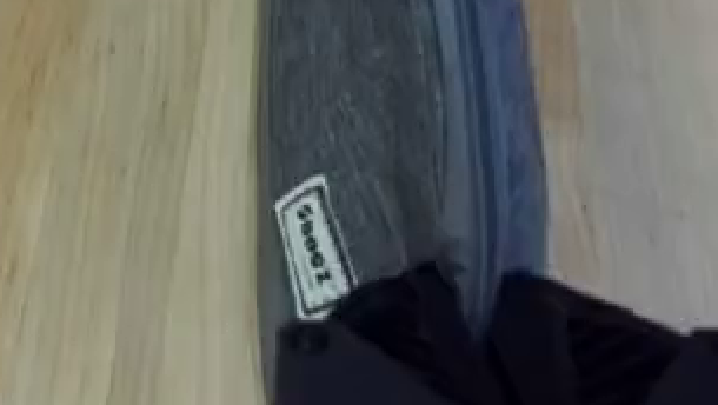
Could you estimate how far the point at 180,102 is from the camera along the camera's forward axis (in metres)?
0.30

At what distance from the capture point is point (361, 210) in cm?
20.9

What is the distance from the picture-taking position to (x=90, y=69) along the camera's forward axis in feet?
0.99

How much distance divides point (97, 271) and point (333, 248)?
93 millimetres

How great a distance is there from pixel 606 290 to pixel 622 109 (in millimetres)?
71

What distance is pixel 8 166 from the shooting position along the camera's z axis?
0.28 meters

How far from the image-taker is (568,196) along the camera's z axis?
0.977ft

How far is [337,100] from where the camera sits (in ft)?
0.72

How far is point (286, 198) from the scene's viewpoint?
0.753 feet

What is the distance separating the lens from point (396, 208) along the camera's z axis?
201 mm

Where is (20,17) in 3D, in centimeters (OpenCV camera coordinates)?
(-12.6, -6.9, 30.9)

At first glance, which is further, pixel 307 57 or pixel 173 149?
pixel 173 149

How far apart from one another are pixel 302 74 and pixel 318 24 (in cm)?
1.4

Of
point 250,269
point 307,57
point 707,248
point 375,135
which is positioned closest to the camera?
point 375,135

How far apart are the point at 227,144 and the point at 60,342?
0.286 ft

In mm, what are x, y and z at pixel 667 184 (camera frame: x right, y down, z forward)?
(103, -6, 304)

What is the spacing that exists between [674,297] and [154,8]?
0.21 m

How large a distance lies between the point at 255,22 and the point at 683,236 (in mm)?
166

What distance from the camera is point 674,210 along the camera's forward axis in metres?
0.30

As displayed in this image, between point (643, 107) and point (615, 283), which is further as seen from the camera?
point (643, 107)

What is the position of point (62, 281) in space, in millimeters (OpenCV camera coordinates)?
(-95, 25, 264)

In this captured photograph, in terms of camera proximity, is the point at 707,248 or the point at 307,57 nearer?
the point at 307,57

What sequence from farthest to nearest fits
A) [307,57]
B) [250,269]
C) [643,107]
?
1. [643,107]
2. [250,269]
3. [307,57]
